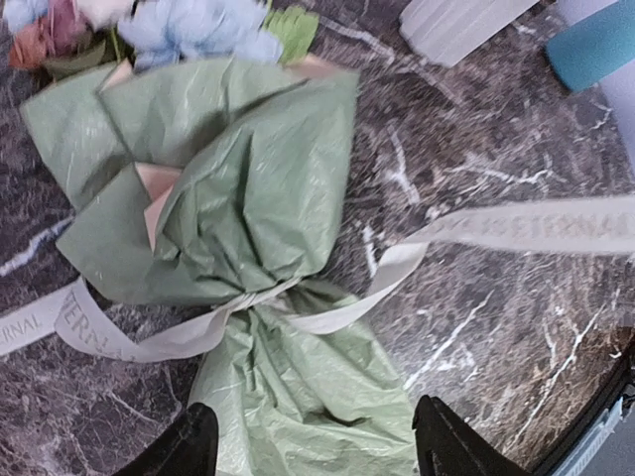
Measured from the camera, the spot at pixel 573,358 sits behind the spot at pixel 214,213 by 154 millimeters.
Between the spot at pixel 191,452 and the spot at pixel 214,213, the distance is 121 millimeters.
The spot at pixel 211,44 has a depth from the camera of 174 millimeters.
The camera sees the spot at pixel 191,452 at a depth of 72 millimeters.
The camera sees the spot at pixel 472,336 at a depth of 273 millimeters.
